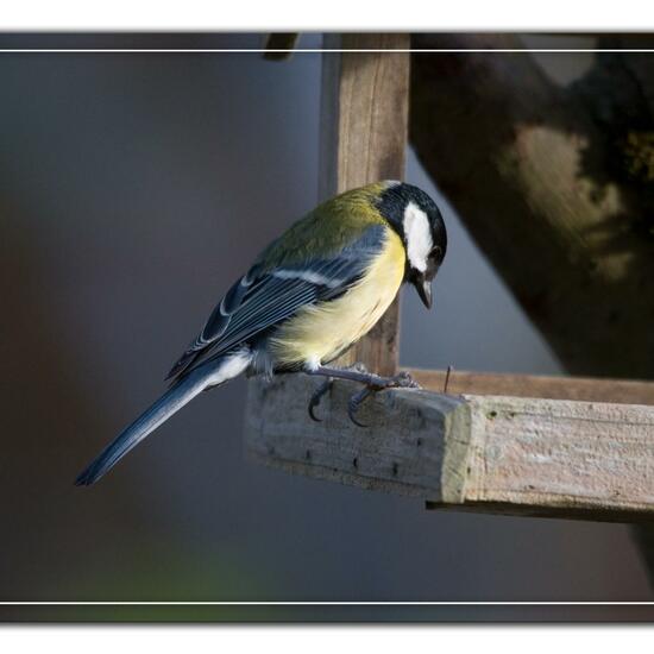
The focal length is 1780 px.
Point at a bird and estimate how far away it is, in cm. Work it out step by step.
Pixel: (307, 302)
Endpoints: (75, 480), (435, 206)
Apparent span = √((435 − 75)² + (480 − 206)²) = 452 px
Real span ≈ 13.3 cm
Distance from the camera = focal length × real span / apparent span = 1780 × 13.3 / 452 = 52.4 cm
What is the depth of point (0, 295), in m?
0.672
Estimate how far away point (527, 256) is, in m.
0.585
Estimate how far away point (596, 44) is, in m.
0.582
